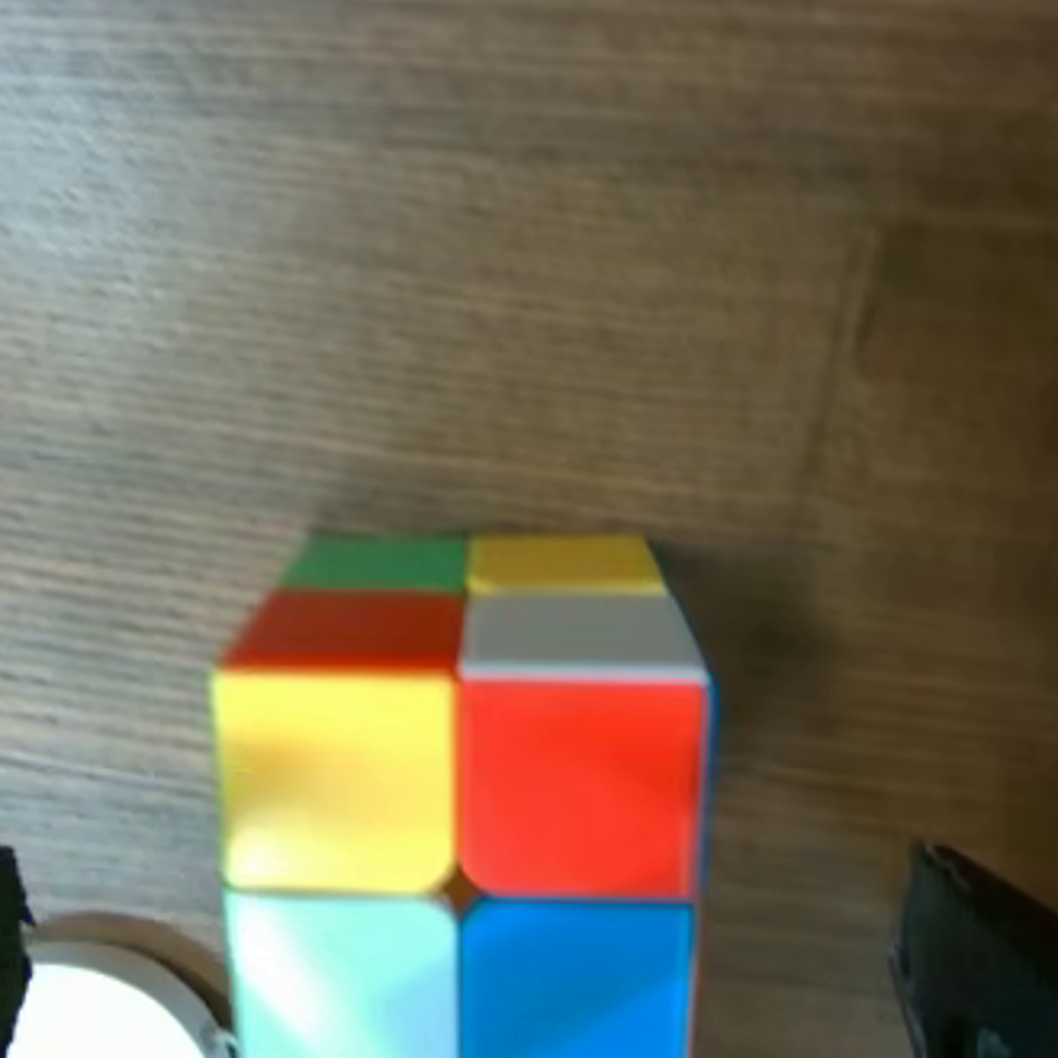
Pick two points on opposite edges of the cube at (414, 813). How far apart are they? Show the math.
Physical size: about 4.8 cm
Opposite edges: (223, 813), (702, 813)
Apparent size = 702 - 223 = 479 px
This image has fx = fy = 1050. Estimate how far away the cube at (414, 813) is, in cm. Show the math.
Depth = focal length * physical size / apparent size = 1050 * 4.8 / 479 = 10.5 cm
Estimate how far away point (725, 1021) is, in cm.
16.9
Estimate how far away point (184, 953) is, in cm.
17.1
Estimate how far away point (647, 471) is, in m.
0.15
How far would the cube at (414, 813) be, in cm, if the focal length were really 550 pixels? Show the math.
Depth = focal length * physical size / apparent size = 550 * 4.8 / 479 = 5.5 cm
